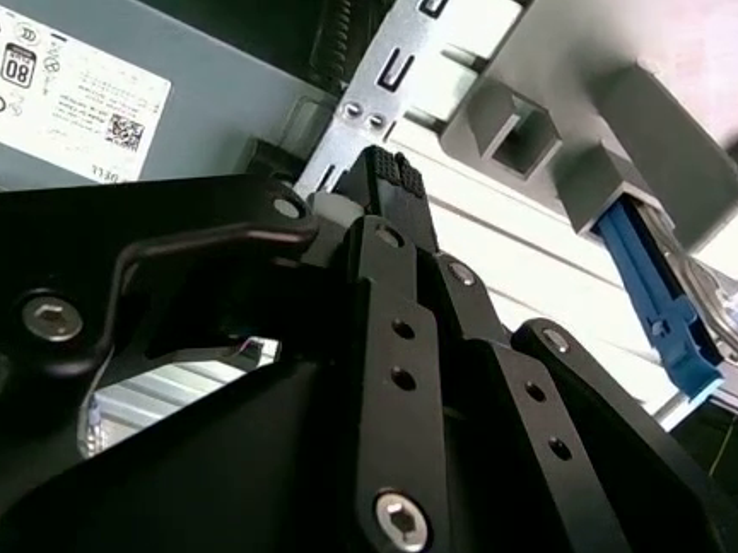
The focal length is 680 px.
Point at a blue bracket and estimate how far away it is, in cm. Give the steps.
Pixel: (670, 320)
Edges: (637, 314), (682, 290)
Apparent size = √((682 - 637)² + (314 - 290)²) = 51 px
Physical size ≈ 2.1 cm
Depth = focal length · physical size / apparent size = 680 · 2.1 / 51 = 28.0 cm
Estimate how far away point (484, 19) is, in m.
0.34
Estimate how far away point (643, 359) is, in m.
0.46
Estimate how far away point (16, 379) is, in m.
0.07
